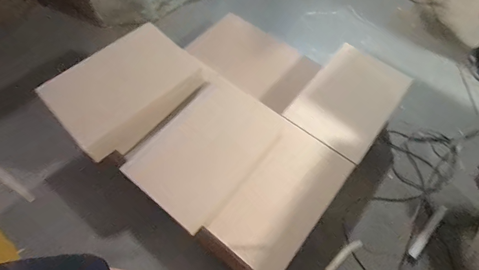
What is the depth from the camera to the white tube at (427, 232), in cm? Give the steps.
Opposite edges: (444, 206), (410, 256)
True size parallel to the image plane ~ 27.4 cm
Size in the image = sqrt((444 - 410)**2 + (256 - 206)**2) = 60 px
Focal length ~ 310 px
Distance from the camera = focal length * true size / size in the image = 310 * 27.4 / 60 = 141.6 cm
